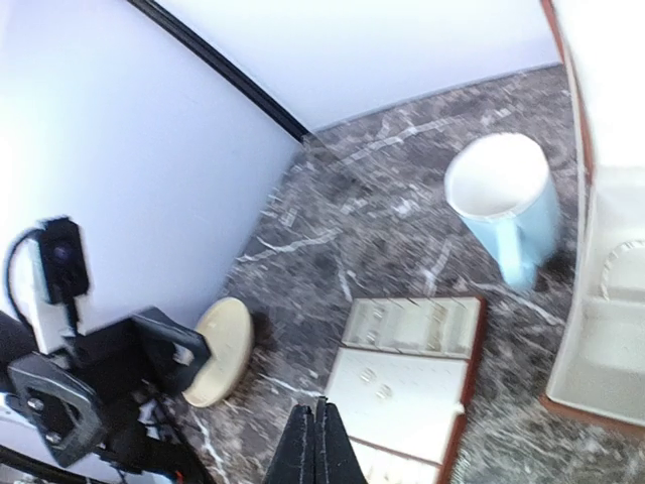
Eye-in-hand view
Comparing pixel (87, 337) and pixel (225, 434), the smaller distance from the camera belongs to pixel (87, 337).
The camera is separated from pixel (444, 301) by 307 mm.
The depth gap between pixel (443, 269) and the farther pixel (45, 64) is 145 mm.
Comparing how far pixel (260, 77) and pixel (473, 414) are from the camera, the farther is pixel (260, 77).
